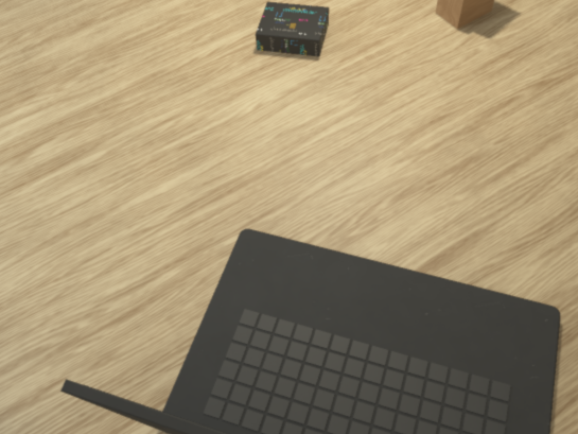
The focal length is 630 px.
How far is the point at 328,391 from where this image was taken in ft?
1.95

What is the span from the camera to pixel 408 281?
653 mm

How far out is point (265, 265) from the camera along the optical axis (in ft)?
2.20

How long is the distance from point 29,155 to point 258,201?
1.004 feet

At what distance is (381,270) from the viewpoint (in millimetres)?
662

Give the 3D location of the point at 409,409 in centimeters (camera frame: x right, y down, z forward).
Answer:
(11.0, 17.5, 58.0)

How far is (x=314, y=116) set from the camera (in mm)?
806

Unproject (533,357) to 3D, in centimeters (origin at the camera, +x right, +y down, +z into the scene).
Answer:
(23.2, 13.2, 60.3)

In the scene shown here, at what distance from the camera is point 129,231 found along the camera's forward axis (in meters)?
0.72

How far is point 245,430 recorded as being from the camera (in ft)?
1.89

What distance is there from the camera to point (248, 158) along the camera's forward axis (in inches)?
30.36

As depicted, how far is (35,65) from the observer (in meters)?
0.89

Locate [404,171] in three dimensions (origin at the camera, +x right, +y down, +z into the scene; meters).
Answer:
(0.137, -0.054, 0.749)
